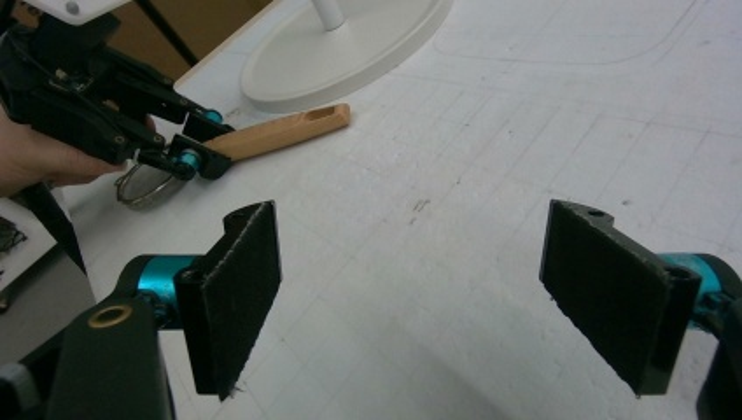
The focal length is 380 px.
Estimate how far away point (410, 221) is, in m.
0.181
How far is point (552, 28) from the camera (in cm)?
22.7
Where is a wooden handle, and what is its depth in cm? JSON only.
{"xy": [284, 132], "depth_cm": 26.1}
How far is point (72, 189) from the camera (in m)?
0.404
